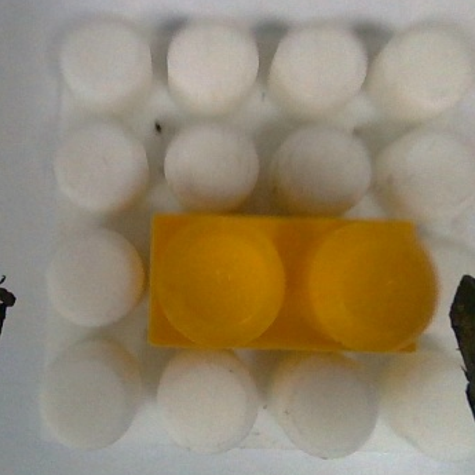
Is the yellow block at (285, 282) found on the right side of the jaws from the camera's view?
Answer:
Yes
